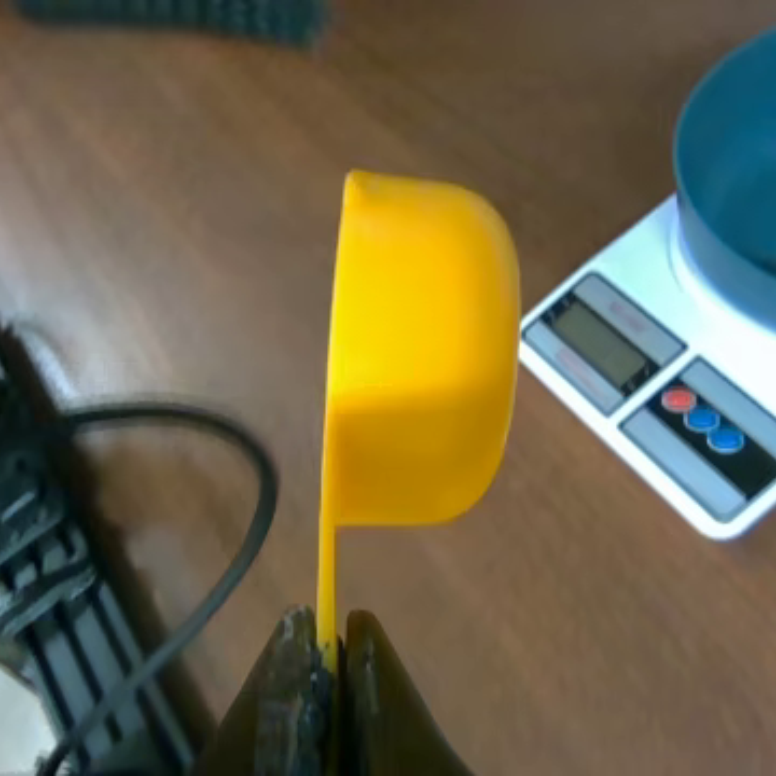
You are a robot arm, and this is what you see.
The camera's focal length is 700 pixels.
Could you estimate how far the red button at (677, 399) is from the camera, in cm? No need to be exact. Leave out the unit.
35
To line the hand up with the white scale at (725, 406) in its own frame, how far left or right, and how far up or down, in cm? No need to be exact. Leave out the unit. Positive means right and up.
[+19, -8]
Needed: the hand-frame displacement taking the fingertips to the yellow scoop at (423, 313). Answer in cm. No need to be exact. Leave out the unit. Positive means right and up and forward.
[+1, +4, +2]
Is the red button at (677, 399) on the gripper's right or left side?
right
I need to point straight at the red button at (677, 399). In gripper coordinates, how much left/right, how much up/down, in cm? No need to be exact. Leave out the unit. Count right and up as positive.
[+17, -8]
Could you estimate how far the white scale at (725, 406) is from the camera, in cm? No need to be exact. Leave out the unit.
34
